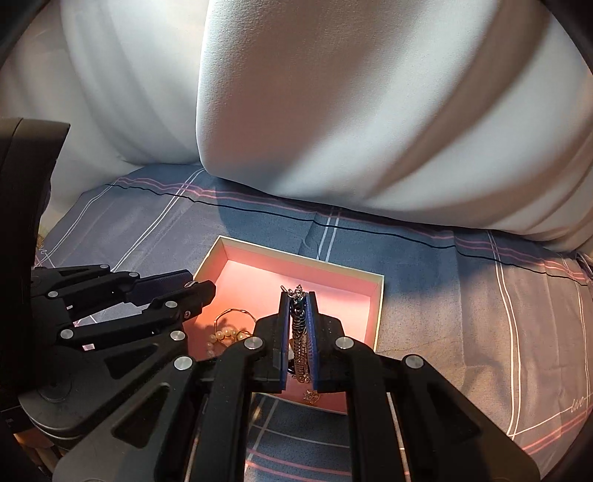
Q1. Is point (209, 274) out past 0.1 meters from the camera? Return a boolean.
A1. true

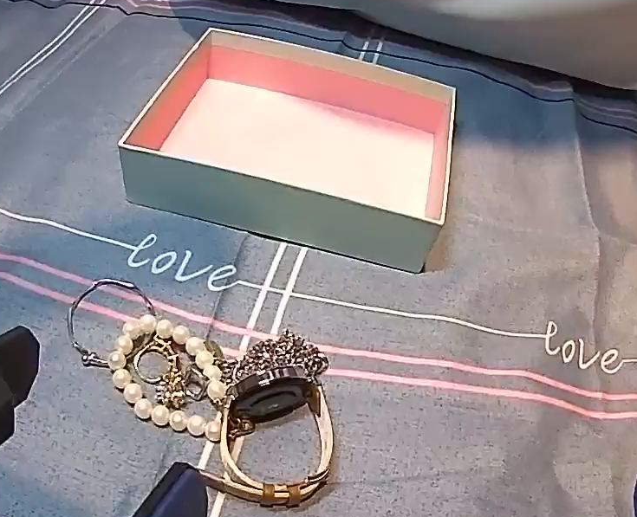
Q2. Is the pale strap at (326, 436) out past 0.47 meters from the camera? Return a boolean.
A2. false

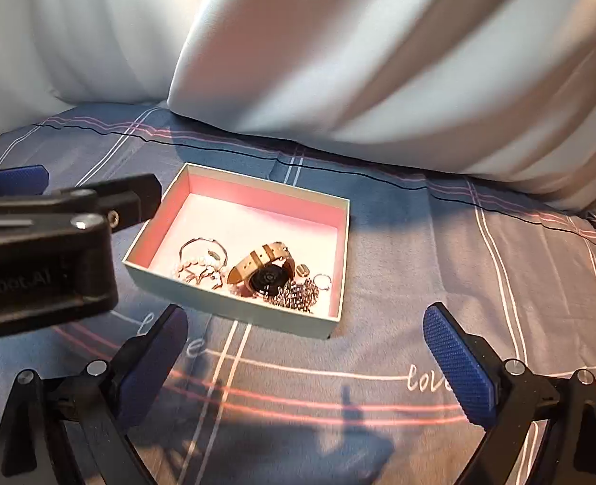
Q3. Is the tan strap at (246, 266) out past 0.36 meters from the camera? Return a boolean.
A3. false

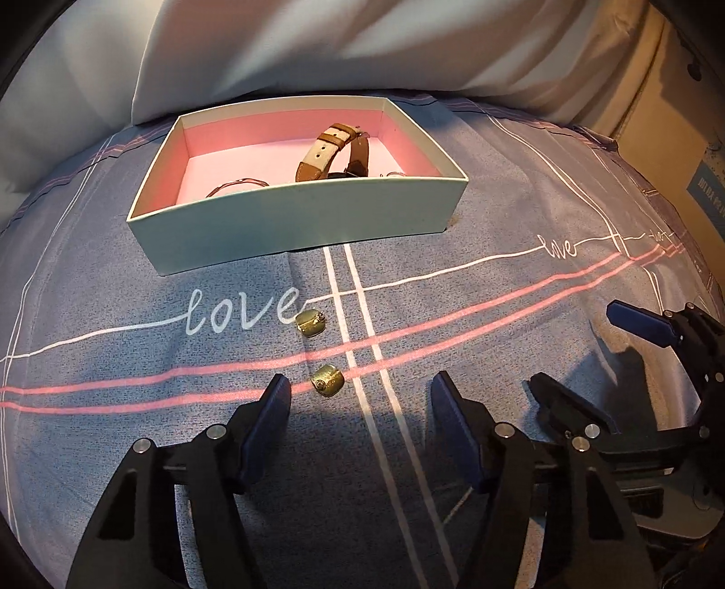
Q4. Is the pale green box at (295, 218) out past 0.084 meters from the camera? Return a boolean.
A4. true

